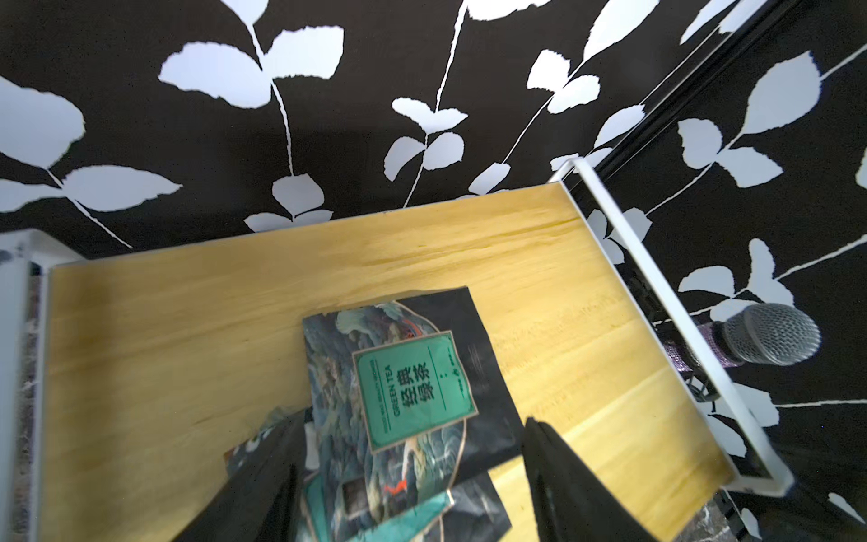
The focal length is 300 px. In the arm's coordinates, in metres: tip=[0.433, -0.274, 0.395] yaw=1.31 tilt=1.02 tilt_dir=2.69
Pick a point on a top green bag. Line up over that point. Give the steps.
Top green bag: at (412, 389)
Going straight down, the gripper lands at: (403, 438)
Gap right in the image ≈ 0.004 m
Gap up in the image ≈ 0.018 m
Image right, in the arm's axes = (cos(yaw), sin(yaw)) = (cos(1.31), sin(1.31)) = (0.258, 0.966)
Image up, in the arm's axes = (-sin(yaw), cos(yaw)) = (-0.966, 0.258)
Move = gap right * image right + gap up * image up = 0.004 * (0.258, 0.966) + 0.018 * (-0.966, 0.258) = (-0.016, 0.009) m
New position = tip + move = (0.433, -0.274) + (-0.016, 0.009) = (0.417, -0.265) m
Distance to move = sqrt((-0.016)^2 + 0.009^2) = 0.018 m
Lined up to begin with (within 0.02 m)? 0.018 < 0.02, so yes
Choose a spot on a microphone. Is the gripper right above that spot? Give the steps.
Microphone: at (770, 334)
Going straight down, the gripper lands at: (403, 438)
Gap right in the image ≈ 0.322 m
Gap up in the image ≈ 0.074 m
Image right, in the arm's axes = (cos(yaw), sin(yaw)) = (cos(1.31), sin(1.31)) = (0.258, 0.966)
Image up, in the arm's axes = (-sin(yaw), cos(yaw)) = (-0.966, 0.258)
Move = gap right * image right + gap up * image up = 0.322 * (0.258, 0.966) + 0.074 * (-0.966, 0.258) = (0.012, 0.330) m
New position = tip + move = (0.433, -0.274) + (0.012, 0.330) = (0.445, 0.056) m
Distance to move = sqrt(0.012^2 + 0.330^2) = 0.330 m
Lined up (within 0.02 m)? 0.330 >= 0.02, so no
